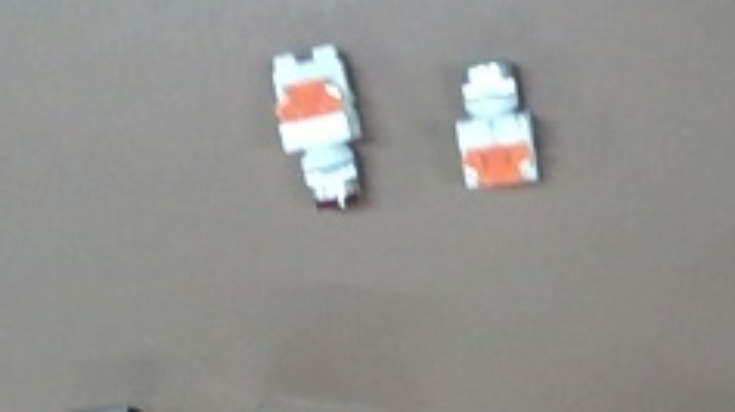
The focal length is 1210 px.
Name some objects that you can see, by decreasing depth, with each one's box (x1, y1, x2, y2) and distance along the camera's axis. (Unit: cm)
1. white orange plastic connector: [273, 46, 360, 208]; 63.1 cm
2. white orange plastic connector: [456, 62, 540, 189]; 61.6 cm

